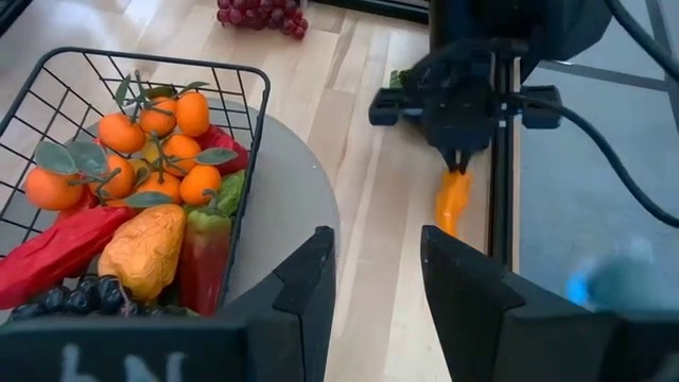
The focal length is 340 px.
- left-right and up-down from the gripper axis to the red pepper at column 48, row 258: Left by 25.7 cm, down by 9.9 cm
- fingers to the red pepper at column 48, row 258 forward along the gripper's axis: 15.1 cm
